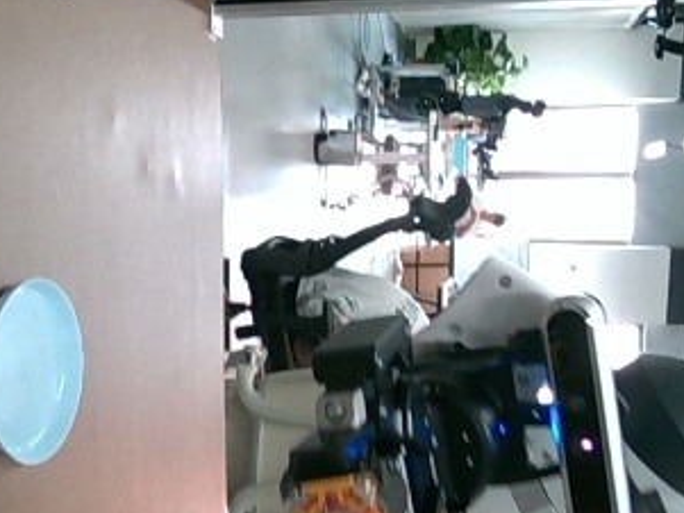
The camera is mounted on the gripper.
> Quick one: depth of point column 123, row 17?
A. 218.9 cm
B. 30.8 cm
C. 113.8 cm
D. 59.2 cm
C
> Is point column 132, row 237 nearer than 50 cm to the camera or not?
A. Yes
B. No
B
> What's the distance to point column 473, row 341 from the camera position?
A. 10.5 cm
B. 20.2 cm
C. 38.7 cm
C
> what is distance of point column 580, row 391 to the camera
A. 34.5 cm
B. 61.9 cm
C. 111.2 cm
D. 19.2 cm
A
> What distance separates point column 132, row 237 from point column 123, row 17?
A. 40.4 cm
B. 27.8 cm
B
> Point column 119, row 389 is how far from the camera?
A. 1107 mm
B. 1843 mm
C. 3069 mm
A
